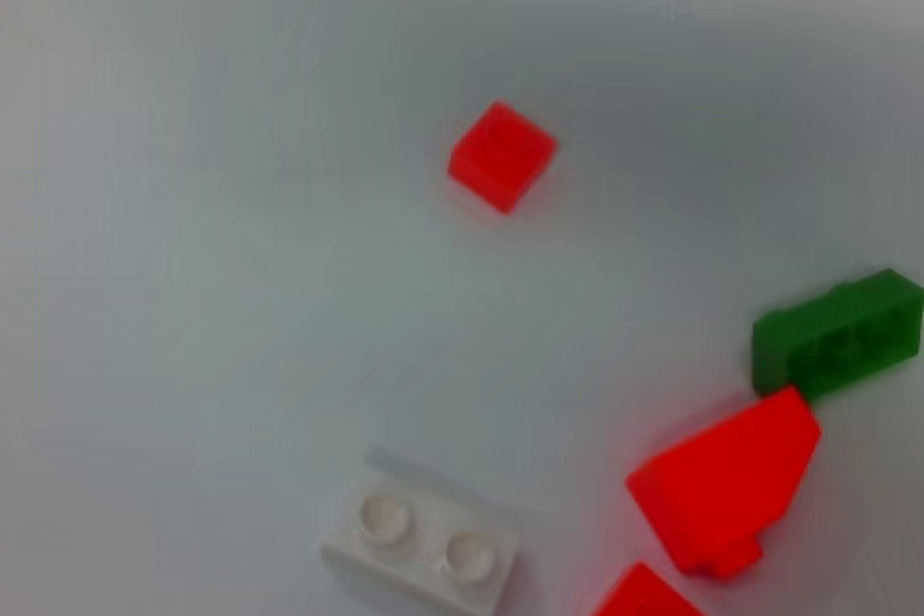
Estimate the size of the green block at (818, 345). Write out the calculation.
Real span ≈ 3.4 cm
Endpoints: (754, 371), (923, 303)
Span in the image = √((923 − 754)² + (371 − 303)²) = 182 px
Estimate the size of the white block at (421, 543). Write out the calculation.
Real span ≈ 3.0 cm
Endpoints: (344, 509), (505, 581)
Span in the image = √((505 − 344)² + (581 − 509)²) = 176 px
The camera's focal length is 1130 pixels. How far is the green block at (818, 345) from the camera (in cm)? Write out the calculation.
Distance from the camera = focal length × real span / span in the image = 1130 × 3.4 / 182 = 21.1 cm
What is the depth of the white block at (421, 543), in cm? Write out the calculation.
Distance from the camera = focal length × real span / span in the image = 1130 × 3.0 / 176 = 19.3 cm
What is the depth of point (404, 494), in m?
0.200
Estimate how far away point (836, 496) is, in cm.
21.2
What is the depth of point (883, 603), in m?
0.205
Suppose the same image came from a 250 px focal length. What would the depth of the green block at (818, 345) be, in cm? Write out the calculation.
Distance from the camera = focal length × real span / span in the image = 250 × 3.4 / 182 = 4.7 cm
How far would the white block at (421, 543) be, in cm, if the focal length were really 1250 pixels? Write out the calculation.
Distance from the camera = focal length × real span / span in the image = 1250 × 3.0 / 176 = 21.3 cm
